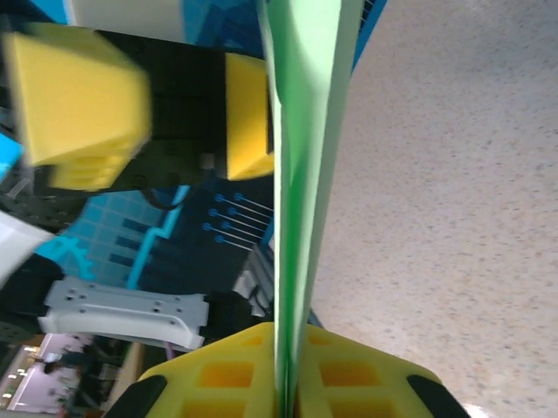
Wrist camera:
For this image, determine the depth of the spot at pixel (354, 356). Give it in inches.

The camera is 2.8 inches from the spot at pixel (354, 356).

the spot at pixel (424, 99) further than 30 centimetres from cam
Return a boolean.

true

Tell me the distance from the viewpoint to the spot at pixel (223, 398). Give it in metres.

0.058 metres from the camera.

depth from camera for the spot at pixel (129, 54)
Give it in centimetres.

Close to 14.8 centimetres.

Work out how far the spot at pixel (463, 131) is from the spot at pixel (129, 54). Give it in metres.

Estimated: 0.362 metres.

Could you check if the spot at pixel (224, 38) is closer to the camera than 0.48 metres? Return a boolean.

false

